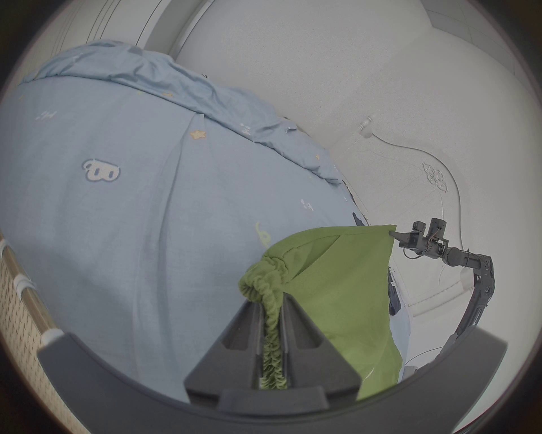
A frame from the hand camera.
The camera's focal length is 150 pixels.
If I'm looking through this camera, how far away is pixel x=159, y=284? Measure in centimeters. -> 10 cm.
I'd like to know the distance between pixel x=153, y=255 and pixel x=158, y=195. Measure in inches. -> 3 in.
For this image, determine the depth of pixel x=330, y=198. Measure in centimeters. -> 58 cm.
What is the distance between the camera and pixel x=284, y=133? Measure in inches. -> 20 in.
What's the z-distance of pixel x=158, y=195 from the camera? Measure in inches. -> 6 in.
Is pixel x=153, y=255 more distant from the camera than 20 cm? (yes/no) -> No.
